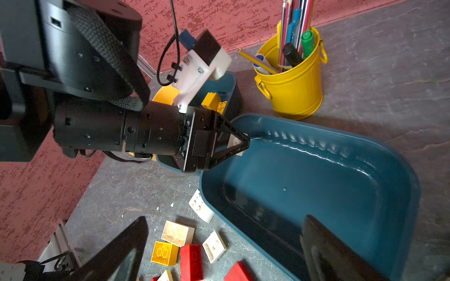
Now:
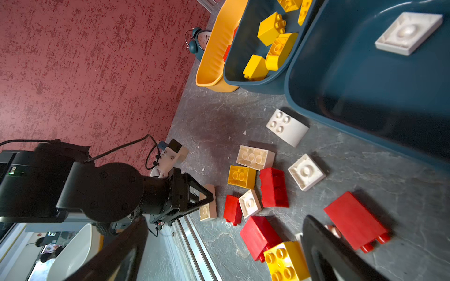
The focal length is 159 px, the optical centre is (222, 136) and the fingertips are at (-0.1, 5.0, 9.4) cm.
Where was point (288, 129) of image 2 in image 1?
[204, 209]
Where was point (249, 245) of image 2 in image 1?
out of view
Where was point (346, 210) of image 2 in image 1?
[236, 279]
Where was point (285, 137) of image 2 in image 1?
[201, 215]
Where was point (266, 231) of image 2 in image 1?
out of view
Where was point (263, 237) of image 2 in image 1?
out of view
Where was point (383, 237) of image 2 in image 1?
out of view
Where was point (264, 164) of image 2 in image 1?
[184, 240]
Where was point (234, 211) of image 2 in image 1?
out of view
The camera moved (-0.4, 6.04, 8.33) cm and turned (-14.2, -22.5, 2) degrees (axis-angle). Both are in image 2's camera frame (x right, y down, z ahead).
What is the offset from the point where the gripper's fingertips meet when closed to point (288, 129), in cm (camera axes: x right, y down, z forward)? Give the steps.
Same point in image 1: (204, 209)
Lens distortion: small, but non-square pixels can throw off triangulation
Estimated depth ≈ 22.8 cm
Right of the camera = (x − centre x) × depth ÷ focal length = (288 − 222) × 22.8 ÷ 159 = 9.5 cm
Down from the camera = (y − centre y) × depth ÷ focal length = (129 − 136) × 22.8 ÷ 159 = -1.0 cm
Offset = (right, down, depth) − fingertips = (9.5, -1.0, 22.8) − (-0.1, 5.0, 9.4) = (9.6, -6.0, 13.4) cm
Between the fingers? no
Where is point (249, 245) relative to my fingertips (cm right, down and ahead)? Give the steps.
Same point in image 1: out of view, so can't triangulate
Estimated depth ≈ 21.2 cm
Right of the camera ≈ 3.7 cm
Down from the camera ≈ 13.8 cm
Offset = (right, down, depth) − fingertips = (3.7, 13.8, 21.2) − (-0.1, 5.0, 9.4) = (3.8, 8.8, 11.8) cm
Between the fingers? no
